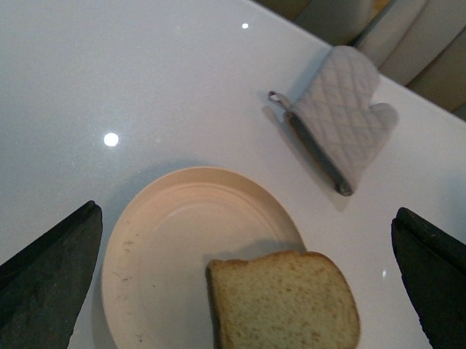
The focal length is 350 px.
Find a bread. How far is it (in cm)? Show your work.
Location: (288, 300)
Edge pixels: (212, 300), (353, 300)
Apparent size = 353 - 212 = 141 px
Actual size ≈ 14.0 cm
Distance from the camera = focal length · actual size / apparent size = 350 · 14.0 / 141 = 34.8 cm
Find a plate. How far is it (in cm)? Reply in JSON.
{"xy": [200, 214], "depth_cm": 39.1}
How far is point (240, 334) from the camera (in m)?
0.307
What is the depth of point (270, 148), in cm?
47.7
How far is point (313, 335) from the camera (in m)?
0.317
